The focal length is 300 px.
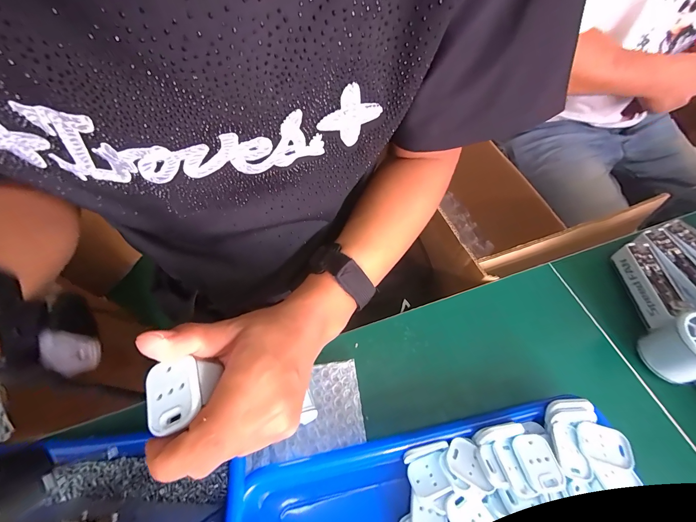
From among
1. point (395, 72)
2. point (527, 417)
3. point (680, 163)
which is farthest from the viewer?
point (680, 163)

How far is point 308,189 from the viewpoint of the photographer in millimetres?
238

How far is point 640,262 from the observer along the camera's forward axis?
13.72 inches

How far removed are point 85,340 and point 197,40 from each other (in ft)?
0.600

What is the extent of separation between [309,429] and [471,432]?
147 mm

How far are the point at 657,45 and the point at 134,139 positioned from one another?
89.2 centimetres

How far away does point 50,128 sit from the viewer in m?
0.164

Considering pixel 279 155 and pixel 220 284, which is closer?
pixel 279 155

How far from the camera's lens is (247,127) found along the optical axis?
0.166 metres

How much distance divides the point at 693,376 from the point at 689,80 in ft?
1.767

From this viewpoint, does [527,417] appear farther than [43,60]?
Yes

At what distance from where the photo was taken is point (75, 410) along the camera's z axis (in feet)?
0.829

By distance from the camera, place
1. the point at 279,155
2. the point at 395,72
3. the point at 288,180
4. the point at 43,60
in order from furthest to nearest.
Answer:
the point at 288,180
the point at 279,155
the point at 395,72
the point at 43,60

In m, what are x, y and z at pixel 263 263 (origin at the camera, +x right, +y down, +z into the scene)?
(-0.083, 0.002, 0.300)

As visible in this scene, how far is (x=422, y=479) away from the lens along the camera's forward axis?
25.8cm

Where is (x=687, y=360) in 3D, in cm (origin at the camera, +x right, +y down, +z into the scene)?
(31.7, 9.3, 28.4)

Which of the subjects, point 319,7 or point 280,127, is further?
point 280,127

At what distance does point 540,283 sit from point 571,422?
0.165 meters

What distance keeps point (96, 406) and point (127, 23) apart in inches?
11.67

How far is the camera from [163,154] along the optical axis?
0.173 meters

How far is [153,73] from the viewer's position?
0.136 metres

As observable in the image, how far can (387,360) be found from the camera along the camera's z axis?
0.323 m

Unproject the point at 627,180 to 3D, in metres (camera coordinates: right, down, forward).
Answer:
(0.707, -0.203, 0.768)
